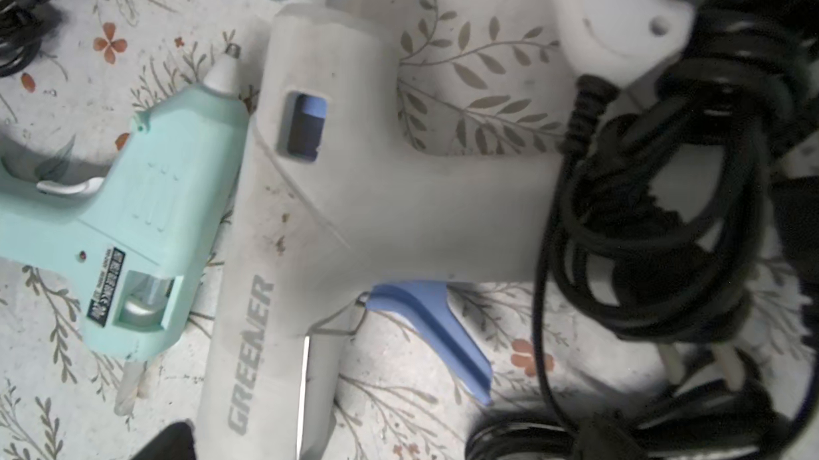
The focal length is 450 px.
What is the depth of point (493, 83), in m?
0.150
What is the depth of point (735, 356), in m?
0.133
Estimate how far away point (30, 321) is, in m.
0.197
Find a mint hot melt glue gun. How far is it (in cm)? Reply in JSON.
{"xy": [123, 231], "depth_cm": 15.6}
